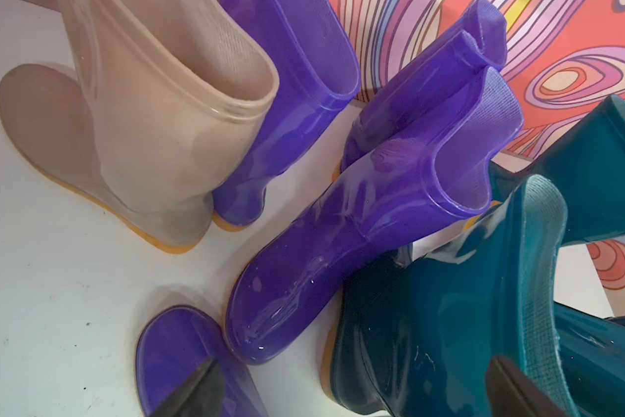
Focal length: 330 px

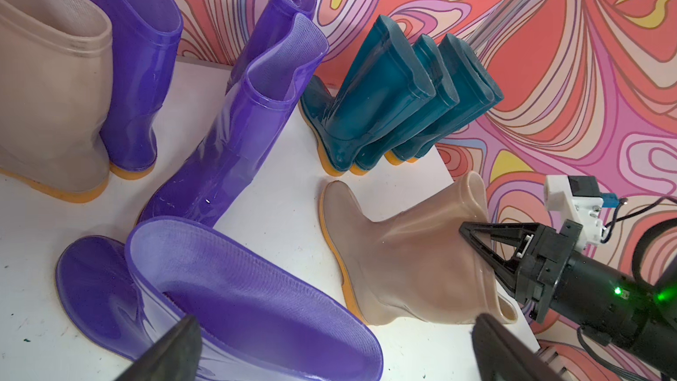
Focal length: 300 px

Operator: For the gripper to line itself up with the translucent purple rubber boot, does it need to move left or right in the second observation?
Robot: left
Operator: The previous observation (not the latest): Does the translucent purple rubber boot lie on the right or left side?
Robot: right
